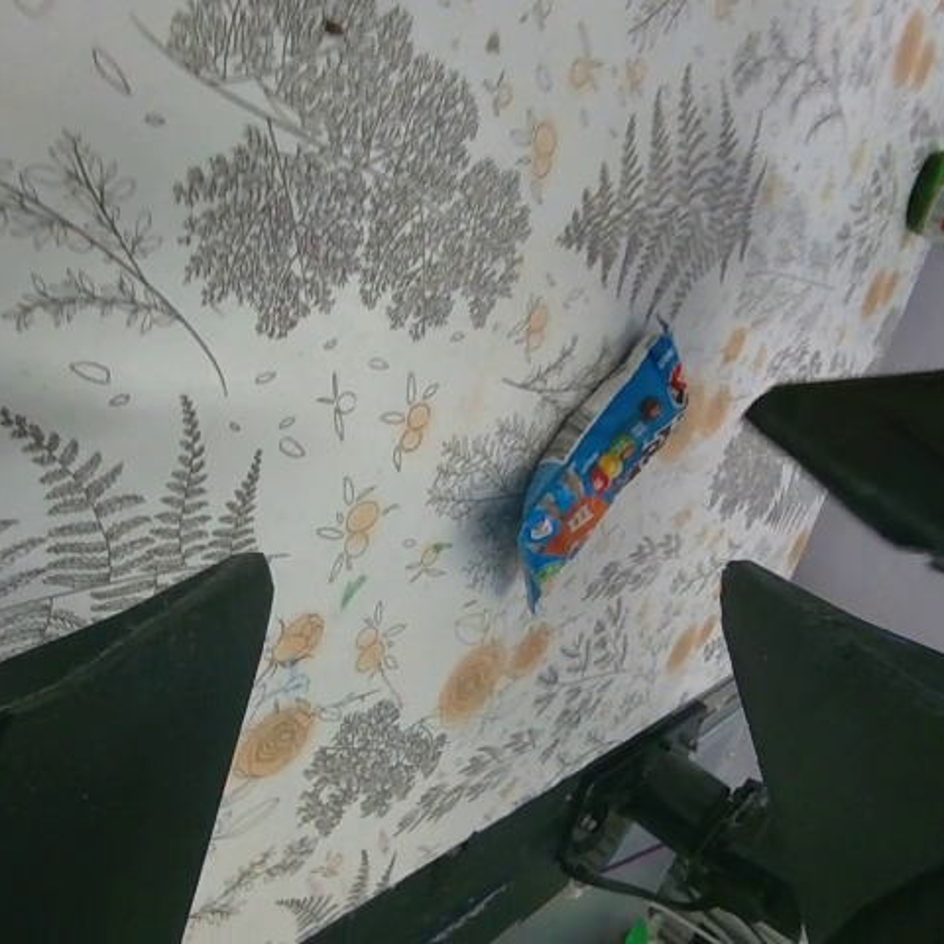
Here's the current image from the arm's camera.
**Question:** Looking at this frame, should the TCP go left to align with the blue packet @ 604,443? Write 1 for yes and 0 for no.
**Answer:** 0

**Question:** What is the remaining forward travel for the fingers to reach the blue packet @ 604,443 (m)? Digits only.
**Answer:** 0.123

